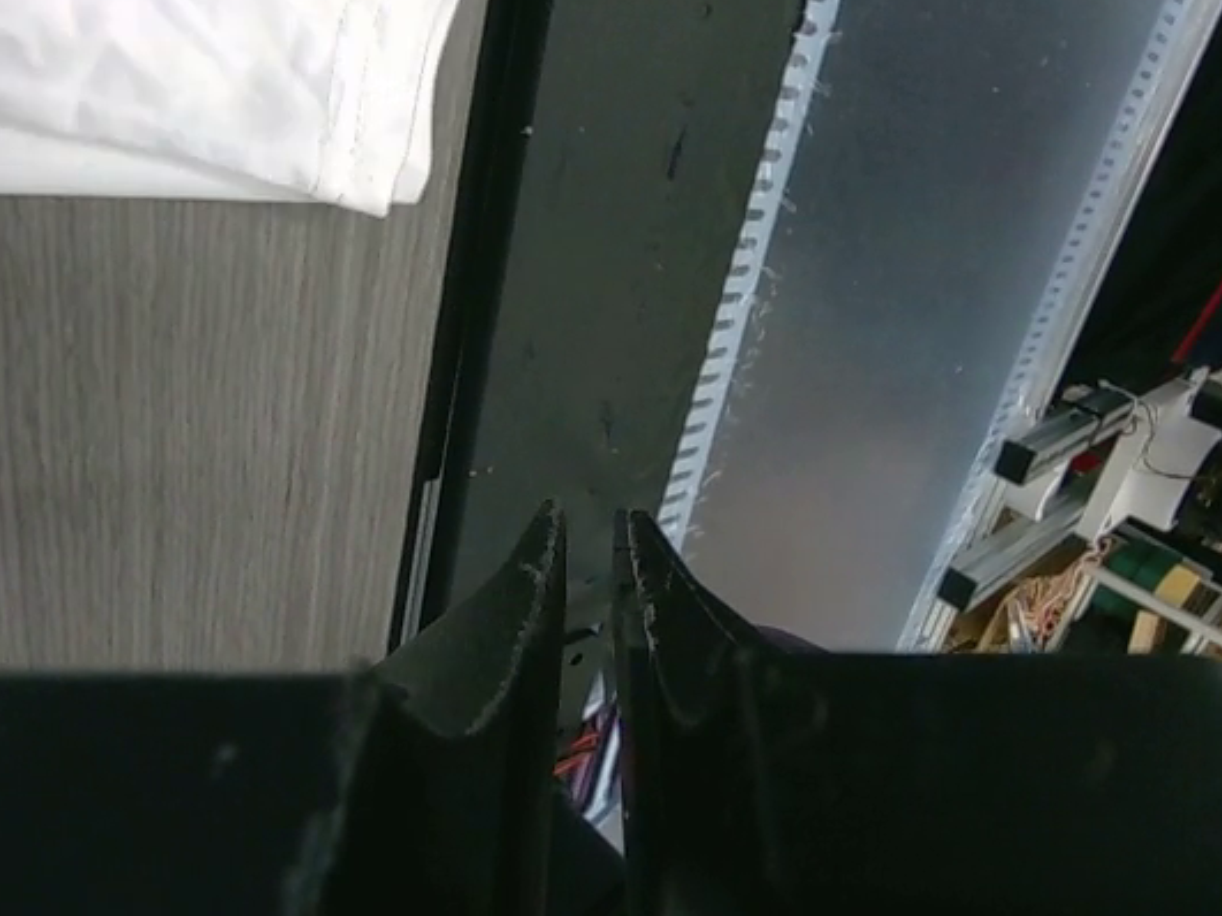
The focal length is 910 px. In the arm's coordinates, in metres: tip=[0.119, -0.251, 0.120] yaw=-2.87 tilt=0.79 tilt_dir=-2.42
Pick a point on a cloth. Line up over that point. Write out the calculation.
Cloth: pixel (235, 14)
Spot straight below the gripper: (287, 303)
Gap right in the image ~ 0.000 m
Gap up in the image ~ 0.066 m
Image right, in the arm's axes = (cos(yaw), sin(yaw)) = (cos(-2.87), sin(-2.87)) = (-0.963, -0.268)
Image up, in the arm's axes = (-sin(yaw), cos(yaw)) = (0.268, -0.963)
Move = gap right * image right + gap up * image up = 0.000 * (-0.963, -0.268) + 0.066 * (0.268, -0.963) = (0.018, -0.064) m
Goal = tip + move = (0.119, -0.251) + (0.018, -0.064) = (0.137, -0.315) m
Distance to move = sqrt(0.018**2 + (-0.064)**2) = 0.066 m
Lined up to begin with (within 0.02 m)? 0.066 >= 0.02, so no
